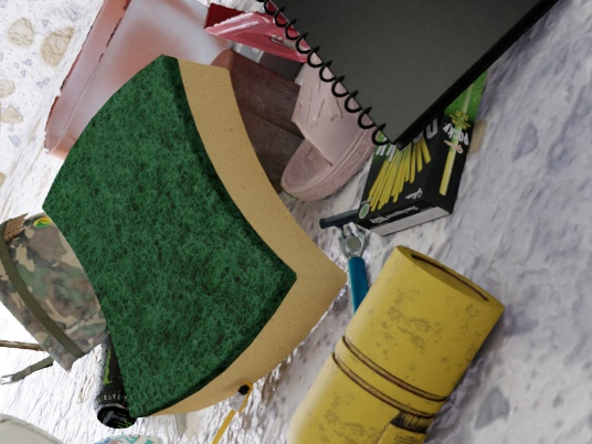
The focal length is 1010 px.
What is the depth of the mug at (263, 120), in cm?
94.7
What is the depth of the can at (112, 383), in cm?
106.6
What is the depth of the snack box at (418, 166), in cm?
71.5
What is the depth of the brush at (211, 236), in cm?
82.7
